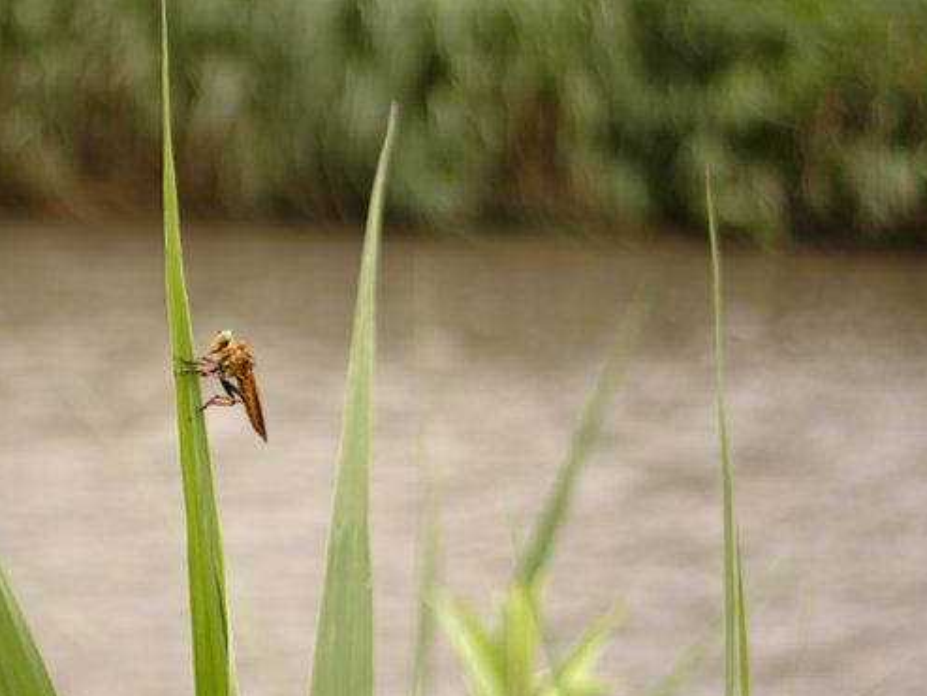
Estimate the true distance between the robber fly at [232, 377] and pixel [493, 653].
15.9 centimeters
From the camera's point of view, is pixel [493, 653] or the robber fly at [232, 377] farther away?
pixel [493, 653]
